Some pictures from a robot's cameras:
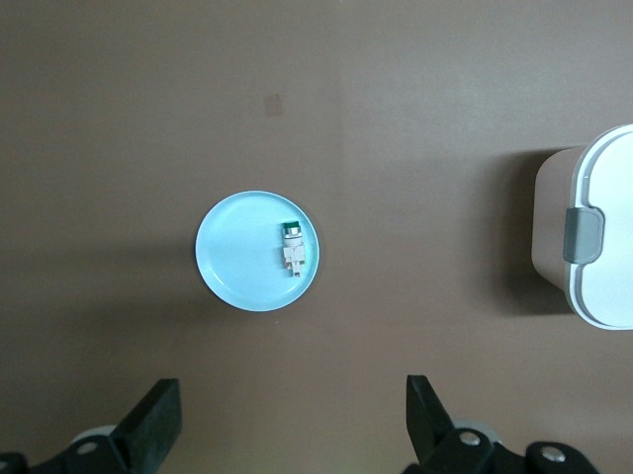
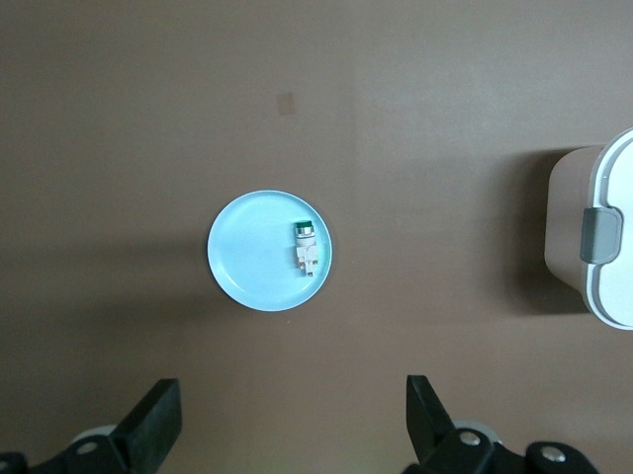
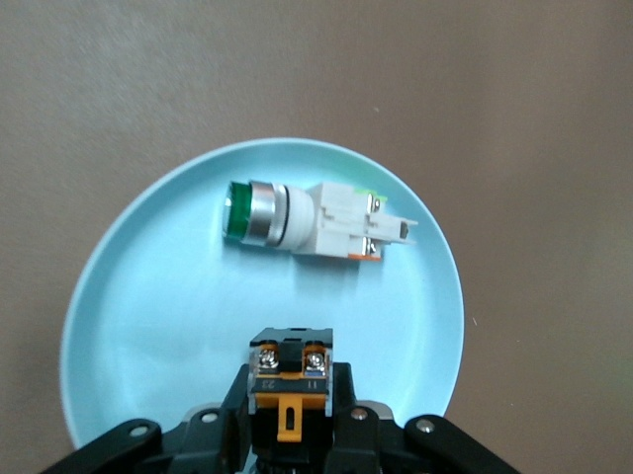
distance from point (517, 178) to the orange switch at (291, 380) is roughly 0.199 metres
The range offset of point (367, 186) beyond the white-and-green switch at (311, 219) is 0.029 metres.
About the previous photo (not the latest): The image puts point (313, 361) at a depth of 0.616 metres.
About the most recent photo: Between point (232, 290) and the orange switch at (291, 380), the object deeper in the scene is point (232, 290).
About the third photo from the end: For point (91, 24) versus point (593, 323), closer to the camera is point (593, 323).
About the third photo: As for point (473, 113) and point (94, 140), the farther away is point (473, 113).
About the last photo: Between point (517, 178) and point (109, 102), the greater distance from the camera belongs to point (517, 178).
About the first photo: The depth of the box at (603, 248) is 0.428 metres.
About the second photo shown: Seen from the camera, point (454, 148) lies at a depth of 0.553 metres.
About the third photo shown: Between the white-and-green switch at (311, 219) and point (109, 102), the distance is 0.096 metres.
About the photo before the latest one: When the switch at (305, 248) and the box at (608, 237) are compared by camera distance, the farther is the switch.
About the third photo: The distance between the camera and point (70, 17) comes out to 0.151 metres.
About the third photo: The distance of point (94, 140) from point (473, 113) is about 0.201 metres.
